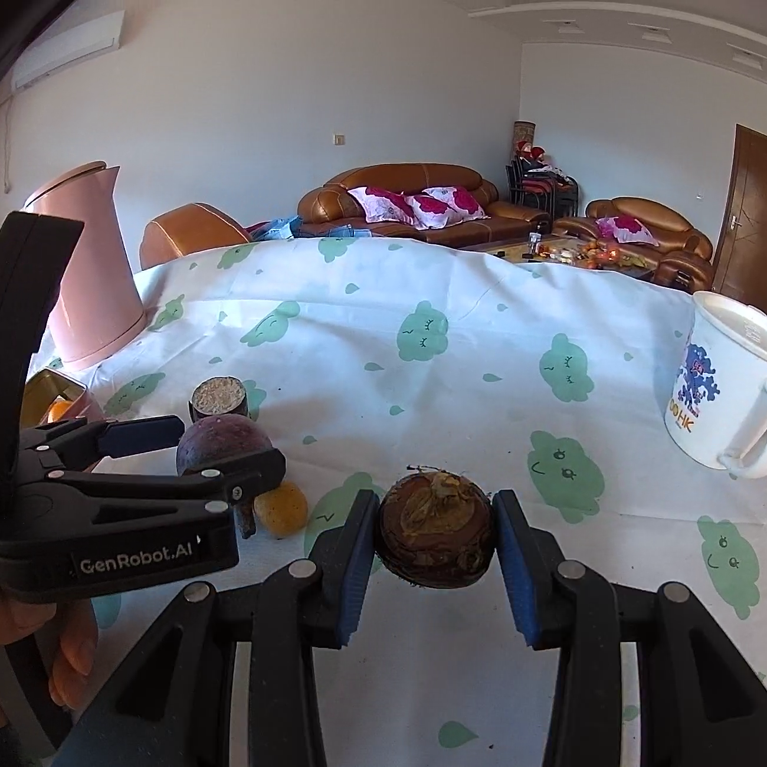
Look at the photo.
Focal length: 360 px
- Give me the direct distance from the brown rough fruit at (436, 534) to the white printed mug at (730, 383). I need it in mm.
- roughly 190 mm
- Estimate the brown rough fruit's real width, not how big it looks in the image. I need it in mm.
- 35 mm, roughly.
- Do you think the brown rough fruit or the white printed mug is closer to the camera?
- It's the brown rough fruit.
